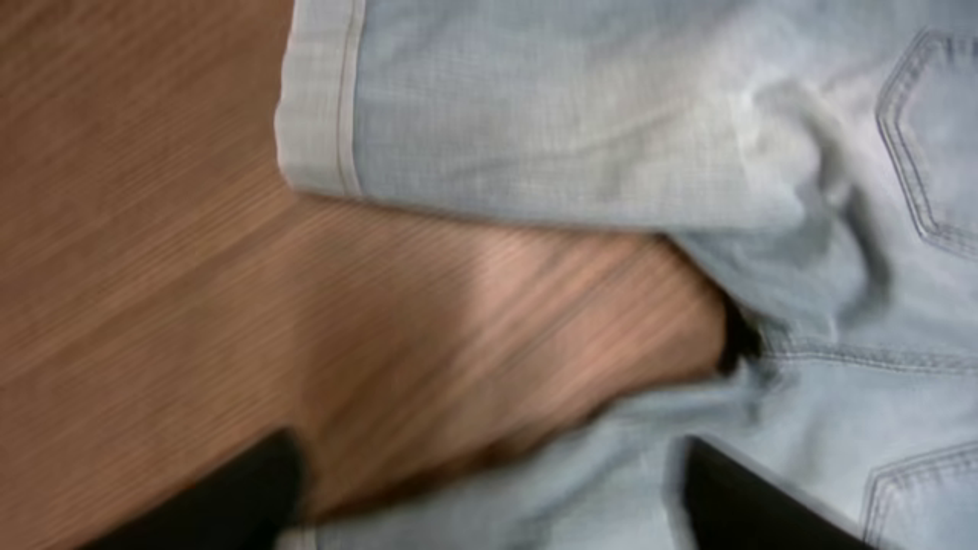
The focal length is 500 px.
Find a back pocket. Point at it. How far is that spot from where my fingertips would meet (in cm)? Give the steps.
Where the fingertips would meet: pixel (486, 452), depth ≈ 9.5 cm
Back pocket: pixel (928, 98), depth ≈ 28.2 cm
Ahead = object depth - fingertip depth = 28.2 - 9.5 = 18.7 cm
Right of the fingertips ≈ 25.2 cm
Down from the fingertips ≈ -13.6 cm
Straight-line distance = √(ahead² + right² + down²) = √(18.7² + 25.2² + (-13.6)²) = 34.2 cm
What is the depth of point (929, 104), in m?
0.282
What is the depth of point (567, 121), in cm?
25.3
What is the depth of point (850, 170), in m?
0.280
